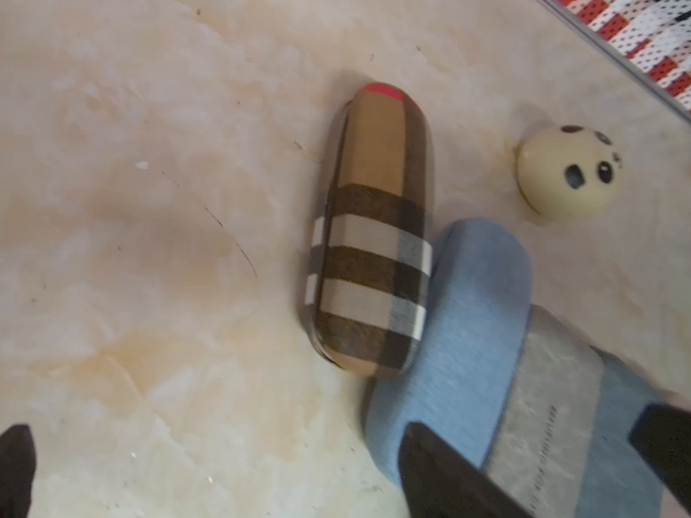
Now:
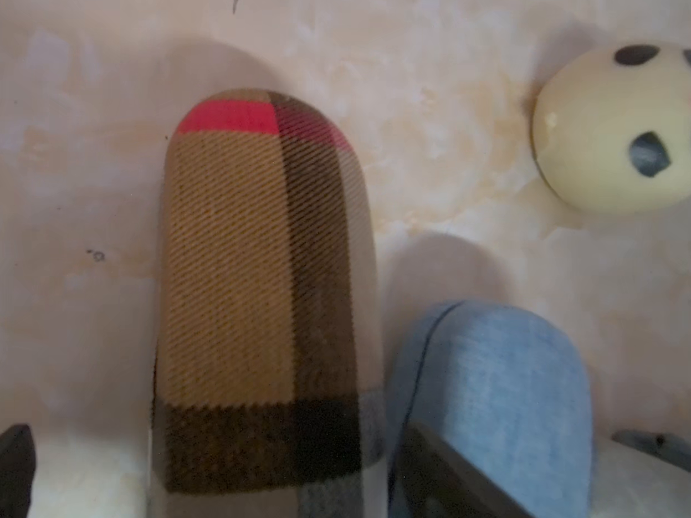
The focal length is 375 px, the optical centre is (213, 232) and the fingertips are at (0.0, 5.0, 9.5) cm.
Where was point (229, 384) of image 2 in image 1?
[377, 181]
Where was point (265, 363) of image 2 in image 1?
[392, 178]
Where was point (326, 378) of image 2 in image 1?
[414, 194]
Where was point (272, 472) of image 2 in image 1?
[391, 218]
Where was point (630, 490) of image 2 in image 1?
[551, 331]
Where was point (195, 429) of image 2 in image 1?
[363, 192]
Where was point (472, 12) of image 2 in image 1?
[488, 94]
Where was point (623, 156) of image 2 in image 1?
[561, 176]
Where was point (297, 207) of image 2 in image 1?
[409, 129]
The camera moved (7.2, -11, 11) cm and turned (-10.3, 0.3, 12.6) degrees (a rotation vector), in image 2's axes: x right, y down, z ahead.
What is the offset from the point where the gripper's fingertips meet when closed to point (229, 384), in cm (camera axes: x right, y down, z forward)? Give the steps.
Same point in image 1: (377, 181)
Lens distortion: small
With the camera's turn undone = (377, 181) rotated by (10.3, -0.3, -12.6) degrees = (360, 74)
Disparity in y = 74 - 384 = -310 px
Pixels from centre = 74 - 232 = -158 px
Depth = (focal length * move down - pixels from centre * move ahead) / disparity = (375 * (-11) - (-158) * 11) / (-310) = (-4125 - (-1738)) / (-310) = -2387 / (-310) = 7.7 cm
Right of the camera ≈ 0.3 cm
Down from the camera ≈ 2.9 cm
Offset = (right, down, depth) - fingertips = (0.3, 2.9, 7.7) - (0.0, 5.0, 9.5) = (0.3, -2.1, -1.8) cm
If I closed now, would that point be between the fingertips? no
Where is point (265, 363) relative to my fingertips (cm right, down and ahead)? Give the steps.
Same point in image 1: (392, 178)
Lens distortion: small
With the camera's turn undone = (392, 178) rotated by (10.3, -0.3, -12.6) degrees = (375, 67)
Disparity in y = 67 - 363 = -296 px
Pixels from centre = 67 - 232 = -165 px
Depth = (focal length * move down - pixels from centre * move ahead) / disparity = (375 * (-11) - (-165) * 11) / (-296) = (-4125 - (-1815)) / (-296) = -2310 / (-296) = 7.8 cm
Right of the camera ≈ 1.1 cm
Down from the camera ≈ 2.5 cm
Offset = (right, down, depth) - fingertips = (1.1, 2.5, 7.8) - (0.0, 5.0, 9.5) = (1.1, -2.5, -1.7) cm
If I closed now, would that point be between the fingertips? no
